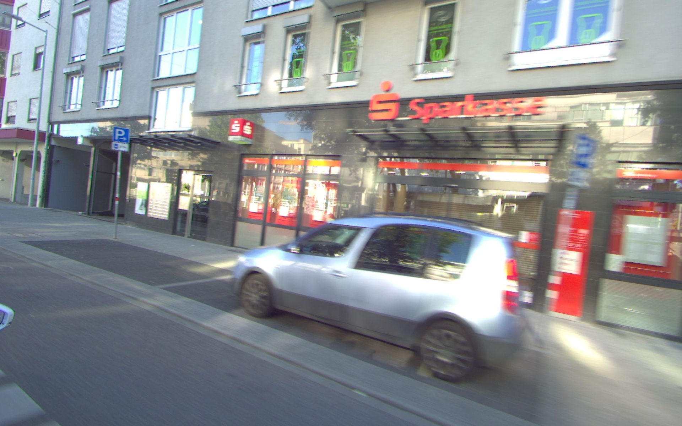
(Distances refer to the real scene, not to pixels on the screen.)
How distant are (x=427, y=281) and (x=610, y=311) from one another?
503 cm

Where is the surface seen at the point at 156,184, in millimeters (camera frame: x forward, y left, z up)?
(13363, 7105, 1391)

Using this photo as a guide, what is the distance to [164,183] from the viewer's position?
1321cm

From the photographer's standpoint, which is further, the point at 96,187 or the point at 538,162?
the point at 96,187

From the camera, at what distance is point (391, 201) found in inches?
559

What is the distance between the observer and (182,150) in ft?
41.7

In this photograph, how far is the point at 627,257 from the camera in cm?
660

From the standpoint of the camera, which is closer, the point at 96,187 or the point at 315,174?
the point at 315,174

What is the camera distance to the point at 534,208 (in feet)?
41.8

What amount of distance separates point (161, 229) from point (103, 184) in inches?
276

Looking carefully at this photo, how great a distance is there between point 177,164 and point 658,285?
540 inches

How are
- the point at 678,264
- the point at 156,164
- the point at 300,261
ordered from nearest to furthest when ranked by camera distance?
the point at 300,261, the point at 678,264, the point at 156,164

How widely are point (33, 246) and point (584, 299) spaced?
11891 mm

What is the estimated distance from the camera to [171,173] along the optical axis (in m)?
13.0

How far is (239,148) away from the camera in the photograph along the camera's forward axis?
37.0 ft

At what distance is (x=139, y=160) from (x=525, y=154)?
45.2ft

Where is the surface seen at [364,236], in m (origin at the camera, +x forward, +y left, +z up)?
(4.19, -0.26, -0.16)

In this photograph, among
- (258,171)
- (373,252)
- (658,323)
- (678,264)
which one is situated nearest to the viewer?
(373,252)

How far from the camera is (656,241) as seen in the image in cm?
642

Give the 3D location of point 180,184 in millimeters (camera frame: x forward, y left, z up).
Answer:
(12853, 5944, 1361)

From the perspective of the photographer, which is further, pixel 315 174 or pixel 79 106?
pixel 79 106

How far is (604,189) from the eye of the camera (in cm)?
650

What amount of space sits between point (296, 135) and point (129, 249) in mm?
5346
